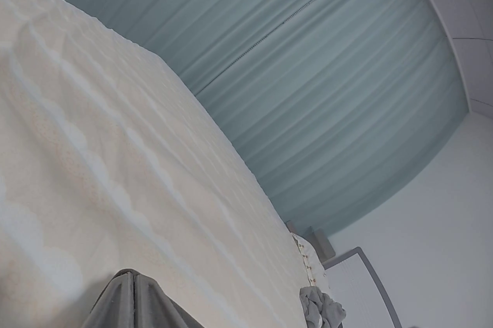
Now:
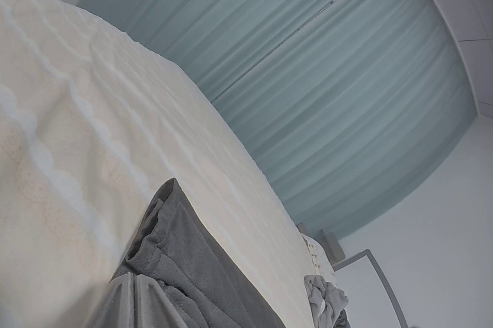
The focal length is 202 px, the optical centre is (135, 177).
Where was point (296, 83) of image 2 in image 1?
[287, 75]
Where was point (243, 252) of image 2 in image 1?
[241, 313]
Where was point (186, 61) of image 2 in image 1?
[169, 52]
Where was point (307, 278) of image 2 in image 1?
[302, 291]
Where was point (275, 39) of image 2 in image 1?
[265, 29]
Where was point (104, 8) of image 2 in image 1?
out of view
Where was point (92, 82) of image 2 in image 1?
out of view
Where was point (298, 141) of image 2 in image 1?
[288, 137]
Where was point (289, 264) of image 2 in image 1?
[287, 285]
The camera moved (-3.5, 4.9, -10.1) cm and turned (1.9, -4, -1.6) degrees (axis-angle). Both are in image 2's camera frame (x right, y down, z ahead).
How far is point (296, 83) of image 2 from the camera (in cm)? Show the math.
Same point in image 1: (287, 75)
Lens distortion: too large to triangulate
Depth by eye: about 112.0 cm
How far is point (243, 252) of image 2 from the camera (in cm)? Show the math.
Same point in image 1: (241, 313)
Lens distortion: too large to triangulate
Depth by eye: about 26.9 cm
